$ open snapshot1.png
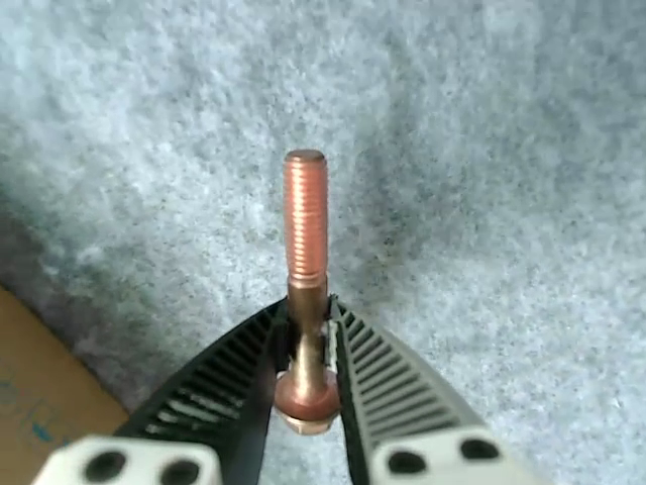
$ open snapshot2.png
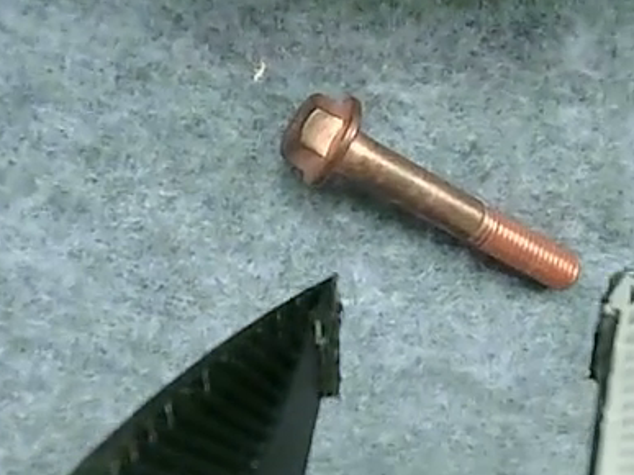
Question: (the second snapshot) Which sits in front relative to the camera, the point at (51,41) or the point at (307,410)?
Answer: The point at (307,410).

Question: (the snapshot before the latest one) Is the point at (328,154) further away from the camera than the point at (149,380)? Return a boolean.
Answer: False

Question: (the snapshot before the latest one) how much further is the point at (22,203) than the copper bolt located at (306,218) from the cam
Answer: Approximately 25 mm.

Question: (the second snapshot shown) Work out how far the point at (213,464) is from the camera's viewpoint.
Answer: Approximately 92 mm.

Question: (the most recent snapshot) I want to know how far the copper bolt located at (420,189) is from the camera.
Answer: Approximately 158 mm.

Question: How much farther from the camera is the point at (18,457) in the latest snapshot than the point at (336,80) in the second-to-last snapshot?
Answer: 64 mm.

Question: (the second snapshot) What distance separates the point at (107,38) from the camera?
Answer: Approximately 151 mm.

